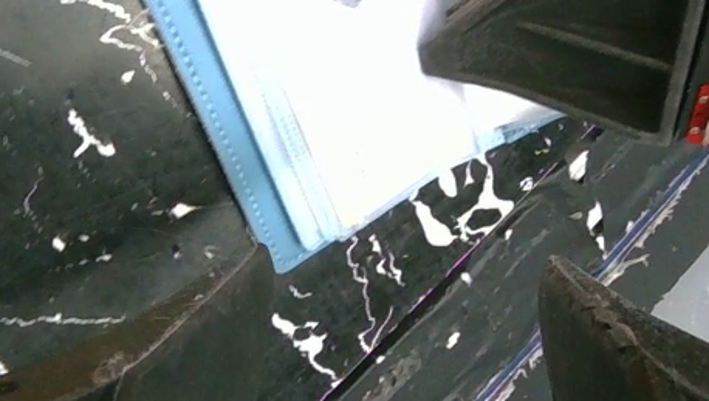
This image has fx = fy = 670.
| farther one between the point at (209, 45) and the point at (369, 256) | the point at (369, 256) |
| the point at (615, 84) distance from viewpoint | 19.2 cm |
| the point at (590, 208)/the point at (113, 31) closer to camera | the point at (113, 31) |
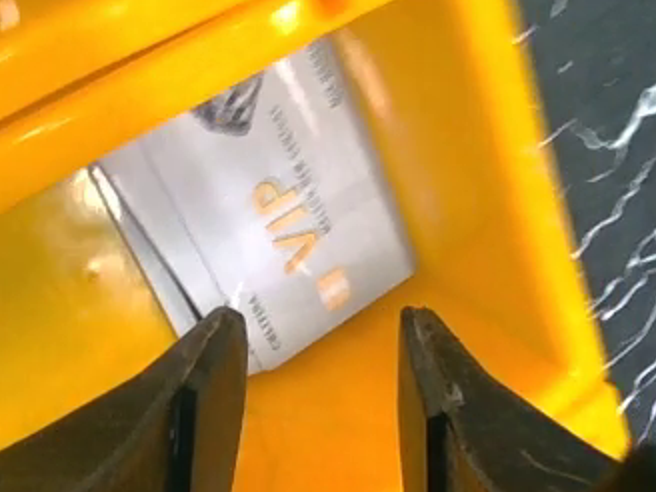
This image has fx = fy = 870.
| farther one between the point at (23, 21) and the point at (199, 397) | the point at (23, 21) |
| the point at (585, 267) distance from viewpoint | 30.7 cm |
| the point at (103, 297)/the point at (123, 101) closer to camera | the point at (123, 101) |
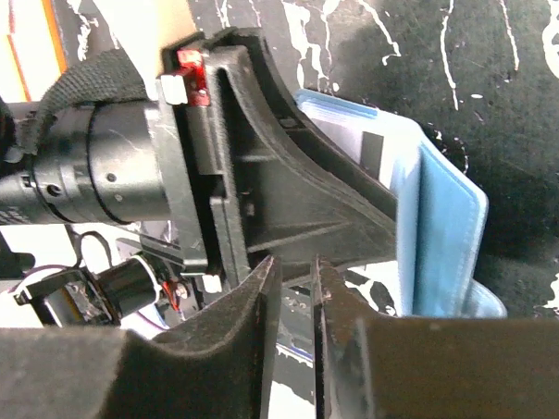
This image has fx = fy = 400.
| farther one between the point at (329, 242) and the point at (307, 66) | the point at (307, 66) |
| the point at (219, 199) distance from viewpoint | 15.8 cm |
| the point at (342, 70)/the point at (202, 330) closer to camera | the point at (202, 330) |
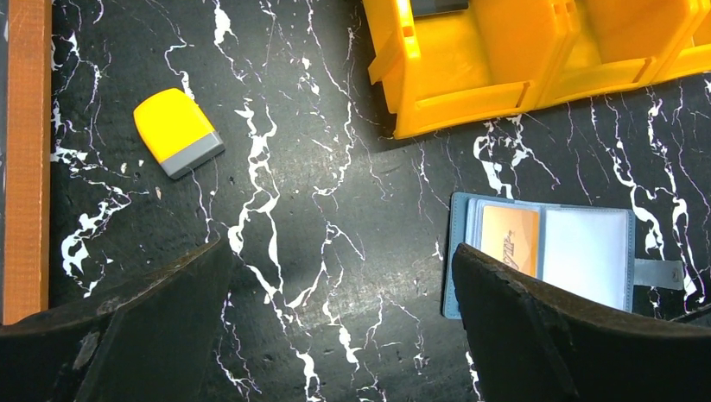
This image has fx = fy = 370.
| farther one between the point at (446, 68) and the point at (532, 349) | the point at (446, 68) |
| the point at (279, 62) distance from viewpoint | 28.8 cm |
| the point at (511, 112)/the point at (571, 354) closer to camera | the point at (571, 354) |
